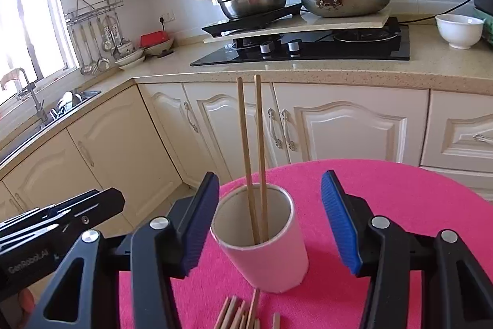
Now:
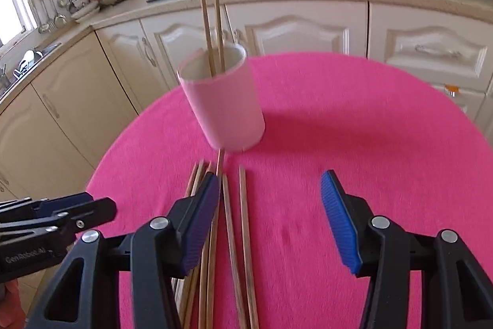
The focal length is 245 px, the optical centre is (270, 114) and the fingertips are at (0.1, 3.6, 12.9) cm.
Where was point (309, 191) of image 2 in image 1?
out of view
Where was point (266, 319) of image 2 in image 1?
out of view
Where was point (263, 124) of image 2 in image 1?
[306, 262]
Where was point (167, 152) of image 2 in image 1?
[198, 275]
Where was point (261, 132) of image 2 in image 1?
[303, 273]
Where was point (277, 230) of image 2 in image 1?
out of view
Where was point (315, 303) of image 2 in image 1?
out of view
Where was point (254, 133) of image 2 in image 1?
[295, 276]
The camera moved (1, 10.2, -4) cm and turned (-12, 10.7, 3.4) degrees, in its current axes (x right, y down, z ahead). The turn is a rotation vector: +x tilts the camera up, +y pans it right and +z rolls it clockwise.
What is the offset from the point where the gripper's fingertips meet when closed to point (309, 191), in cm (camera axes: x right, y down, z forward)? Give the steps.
In image 1: out of view, so can't triangulate
Estimated depth ≈ 23.4 cm
Right of the camera ≈ 3.8 cm
Down from the camera ≈ 7.7 cm
Offset = (right, down, depth) - fingertips = (3.8, 7.7, 23.4) - (0.1, 3.6, 12.9) = (3.7, 4.1, 10.5) cm
Between the fingers? no
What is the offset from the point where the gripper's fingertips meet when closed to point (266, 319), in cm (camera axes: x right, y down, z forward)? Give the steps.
In image 1: out of view, so can't triangulate
Estimated depth ≈ 14.5 cm
Right of the camera ≈ -0.4 cm
Down from the camera ≈ 16.5 cm
Offset = (right, down, depth) - fingertips = (-0.4, 16.5, 14.5) - (0.1, 3.6, 12.9) = (-0.5, 12.9, 1.6) cm
Between the fingers? no
